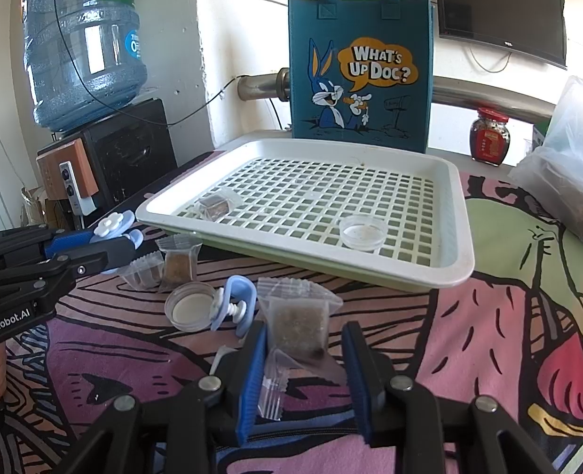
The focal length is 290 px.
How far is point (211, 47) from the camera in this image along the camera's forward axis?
0.501 meters

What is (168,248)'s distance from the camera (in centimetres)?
22.3

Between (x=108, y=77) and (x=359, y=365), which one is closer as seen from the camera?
(x=359, y=365)

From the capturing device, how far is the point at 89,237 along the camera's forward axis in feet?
0.511

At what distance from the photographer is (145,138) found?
0.508 meters

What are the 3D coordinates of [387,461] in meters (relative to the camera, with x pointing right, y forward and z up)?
(0.046, 0.105, -0.110)

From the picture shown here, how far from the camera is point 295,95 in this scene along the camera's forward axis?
50.0 centimetres

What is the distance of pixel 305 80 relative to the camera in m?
0.481

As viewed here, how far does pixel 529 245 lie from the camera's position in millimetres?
230

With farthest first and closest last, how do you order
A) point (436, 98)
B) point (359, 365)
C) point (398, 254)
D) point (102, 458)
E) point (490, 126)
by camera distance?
point (436, 98)
point (490, 126)
point (398, 254)
point (359, 365)
point (102, 458)

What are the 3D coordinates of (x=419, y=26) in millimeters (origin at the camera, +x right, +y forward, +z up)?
(200, 343, 347)

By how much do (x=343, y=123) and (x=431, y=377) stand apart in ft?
1.515

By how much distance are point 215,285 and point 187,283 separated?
2.4 centimetres

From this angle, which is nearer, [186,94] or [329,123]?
[329,123]

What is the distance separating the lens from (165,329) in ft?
0.623

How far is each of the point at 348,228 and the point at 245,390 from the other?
19.4cm

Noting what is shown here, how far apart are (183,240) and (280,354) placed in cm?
15.2

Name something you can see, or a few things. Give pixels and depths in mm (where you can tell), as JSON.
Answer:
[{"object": "water bottle", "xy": [83, 40]}, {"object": "round lid", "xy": [190, 308], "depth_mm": 203}, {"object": "black cabinet", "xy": [121, 157], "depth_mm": 457}]
